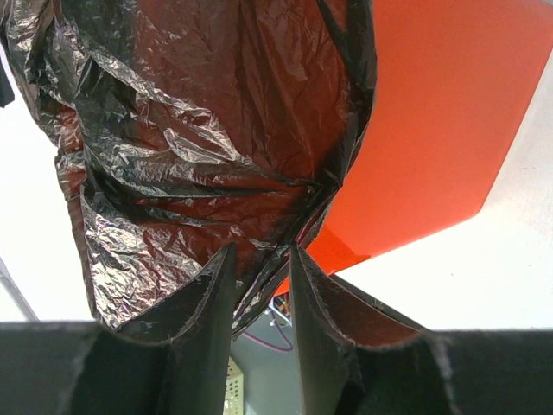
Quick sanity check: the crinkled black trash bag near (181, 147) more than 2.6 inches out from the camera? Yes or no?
Yes.

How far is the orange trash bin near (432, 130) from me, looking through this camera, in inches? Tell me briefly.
11.4 inches.

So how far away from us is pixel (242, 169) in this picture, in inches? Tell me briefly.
About 5.5 inches.

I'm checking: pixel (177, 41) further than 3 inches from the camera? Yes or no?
Yes.

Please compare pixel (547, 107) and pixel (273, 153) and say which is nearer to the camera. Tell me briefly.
Pixel (273, 153) is in front.

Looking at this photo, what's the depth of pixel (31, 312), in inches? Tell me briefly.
It's 20.1 inches away.

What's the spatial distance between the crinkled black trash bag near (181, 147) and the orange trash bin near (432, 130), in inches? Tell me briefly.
Just about 8.7 inches.

